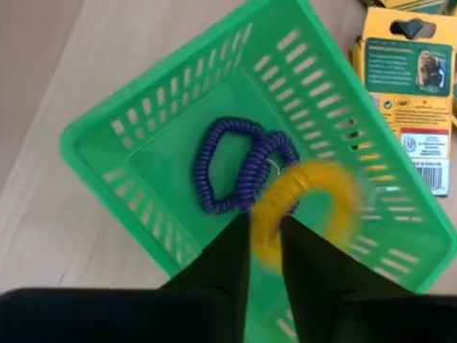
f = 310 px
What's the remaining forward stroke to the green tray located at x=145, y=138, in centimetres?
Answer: around 7.0 cm
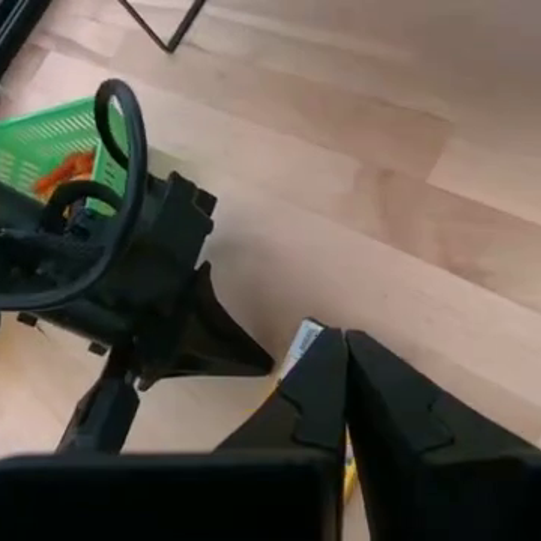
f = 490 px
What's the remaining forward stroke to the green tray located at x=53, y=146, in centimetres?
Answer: around 37.3 cm
